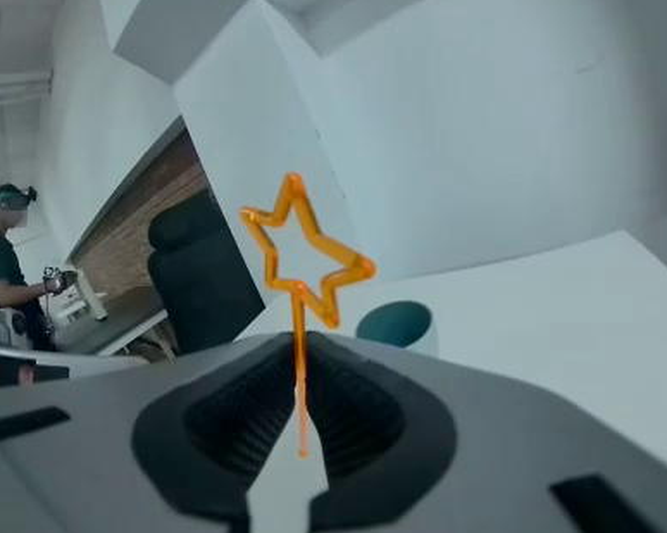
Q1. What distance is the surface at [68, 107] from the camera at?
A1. 108.2 cm

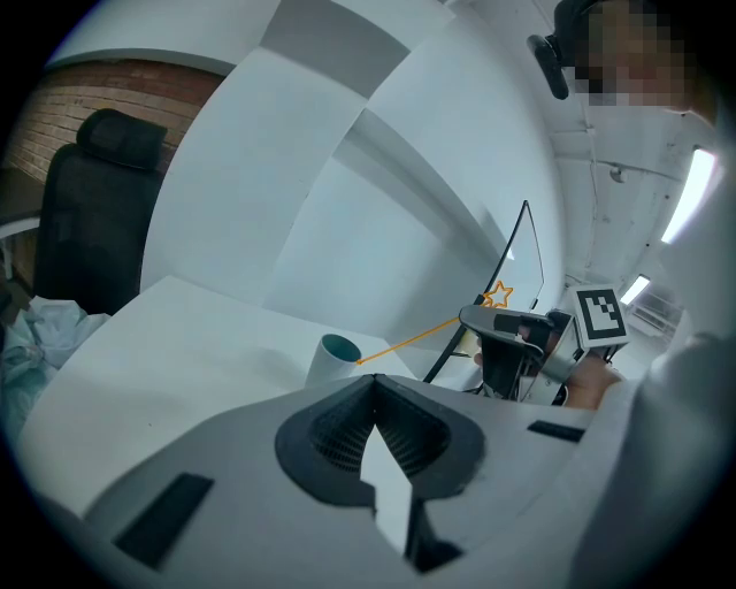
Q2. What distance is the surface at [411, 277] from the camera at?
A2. 90.9 cm

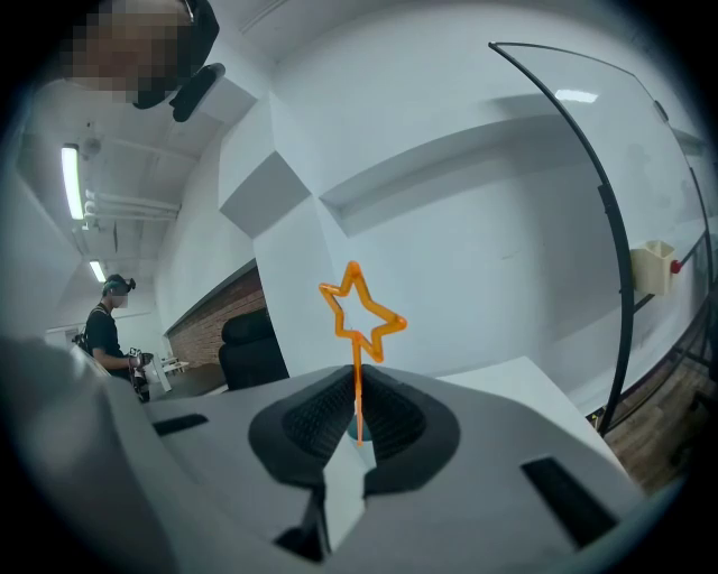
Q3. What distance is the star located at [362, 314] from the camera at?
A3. 65.3 cm

